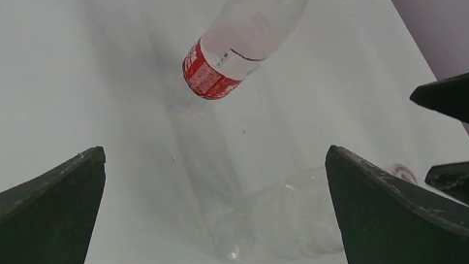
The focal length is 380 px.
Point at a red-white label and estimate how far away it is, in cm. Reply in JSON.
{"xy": [212, 85], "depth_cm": 39.4}
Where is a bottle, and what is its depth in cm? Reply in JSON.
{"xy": [256, 21], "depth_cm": 31.8}
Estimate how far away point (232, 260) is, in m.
0.391
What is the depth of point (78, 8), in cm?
43.2
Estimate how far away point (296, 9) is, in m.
0.311
